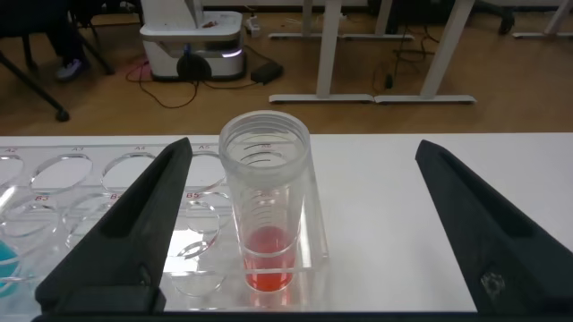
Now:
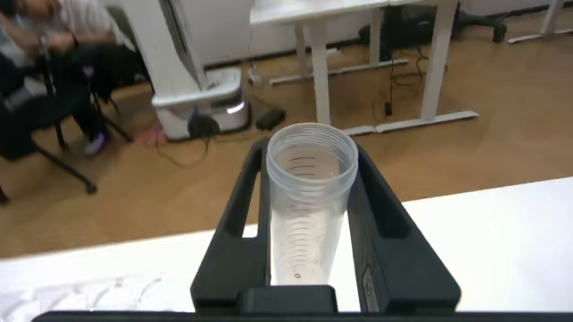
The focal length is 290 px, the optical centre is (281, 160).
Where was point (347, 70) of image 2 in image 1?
[350, 36]
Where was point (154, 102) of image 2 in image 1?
[142, 31]
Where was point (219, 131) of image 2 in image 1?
[211, 76]
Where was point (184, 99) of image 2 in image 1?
[177, 34]
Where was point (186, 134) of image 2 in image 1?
[174, 73]
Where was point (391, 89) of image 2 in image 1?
[396, 64]
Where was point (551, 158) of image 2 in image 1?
hidden
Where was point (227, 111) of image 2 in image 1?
[222, 56]
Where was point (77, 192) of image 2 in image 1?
[46, 117]
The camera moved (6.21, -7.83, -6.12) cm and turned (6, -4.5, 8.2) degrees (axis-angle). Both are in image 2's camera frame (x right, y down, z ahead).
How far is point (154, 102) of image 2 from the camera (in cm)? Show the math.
In image 1: (142, 31)
Lens distortion: small
With the camera's turn undone = (142, 31) rotated by (-6, 4.5, -8.2) degrees = (160, 87)
Parallax in y = 87 - 102 = -15 px
Pixels from centre = 87 - 160 = -73 px
Depth = (focal length * move down - pixels from centre * move ahead) / parallax = (290 * (-7.83) - (-73) * (-6.12)) / (-15) = (-2270.7 - 446.76) / (-15) = -2717.46 / (-15) = 181.2 cm
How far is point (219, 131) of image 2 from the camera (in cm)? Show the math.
In image 1: (211, 76)
Lens distortion: small
With the camera's turn undone = (211, 76) rotated by (-6, 4.5, -8.2) degrees = (227, 118)
Parallax in y = 118 - 131 = -13 px
Pixels from centre = 118 - 160 = -42 px
Depth = (focal length * move down - pixels from centre * move ahead) / parallax = (290 * (-7.83) - (-42) * (-6.12)) / (-13) = (-2270.7 - 257.04) / (-13) = -2527.74 / (-13) = 194.4 cm
